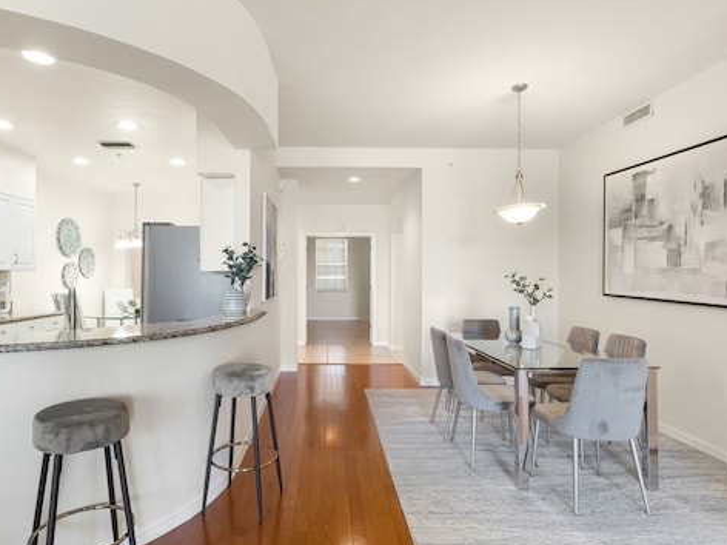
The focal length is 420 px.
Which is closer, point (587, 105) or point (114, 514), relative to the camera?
point (114, 514)

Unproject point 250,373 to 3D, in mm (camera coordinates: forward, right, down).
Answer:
(2270, -629, 552)

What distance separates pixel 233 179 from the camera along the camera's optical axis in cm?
349

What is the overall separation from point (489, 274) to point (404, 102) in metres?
2.34

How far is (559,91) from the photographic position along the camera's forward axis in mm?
3551

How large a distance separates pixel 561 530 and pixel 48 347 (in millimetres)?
2580

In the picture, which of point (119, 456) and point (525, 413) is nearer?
point (119, 456)

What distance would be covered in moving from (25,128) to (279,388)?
3.50 meters

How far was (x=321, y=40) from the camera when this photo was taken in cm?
264

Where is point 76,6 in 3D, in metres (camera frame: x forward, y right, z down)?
(1.56, -1.12, -1.03)

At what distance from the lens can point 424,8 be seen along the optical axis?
236 cm

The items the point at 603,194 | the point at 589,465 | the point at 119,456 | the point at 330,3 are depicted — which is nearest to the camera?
the point at 119,456

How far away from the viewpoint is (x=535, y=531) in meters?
2.21

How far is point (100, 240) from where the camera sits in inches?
239

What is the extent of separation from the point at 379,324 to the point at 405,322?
173 centimetres

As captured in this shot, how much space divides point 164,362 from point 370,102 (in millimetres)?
2691

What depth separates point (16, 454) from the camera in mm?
1636

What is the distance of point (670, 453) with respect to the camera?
3.26 metres

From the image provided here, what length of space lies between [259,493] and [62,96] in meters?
2.99

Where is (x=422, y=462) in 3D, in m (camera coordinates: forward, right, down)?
(2.96, 0.39, 1.31)

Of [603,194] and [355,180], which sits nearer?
[603,194]

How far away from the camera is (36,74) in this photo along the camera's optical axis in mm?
2525

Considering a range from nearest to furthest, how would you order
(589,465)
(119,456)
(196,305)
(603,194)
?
(119,456), (589,465), (196,305), (603,194)
